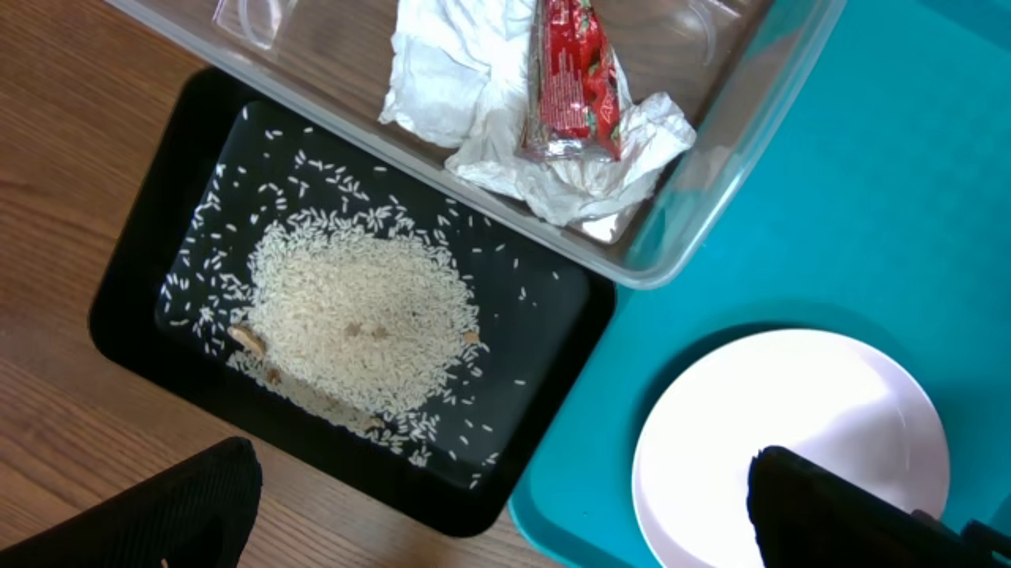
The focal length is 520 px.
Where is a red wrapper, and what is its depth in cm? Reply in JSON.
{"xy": [574, 112], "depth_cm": 26.3}
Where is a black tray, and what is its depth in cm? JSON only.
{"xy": [430, 494], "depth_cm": 33.1}
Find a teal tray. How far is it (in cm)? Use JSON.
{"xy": [855, 250], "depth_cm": 31.2}
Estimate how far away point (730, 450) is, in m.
0.33
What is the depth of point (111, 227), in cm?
33.3
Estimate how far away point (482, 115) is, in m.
0.29
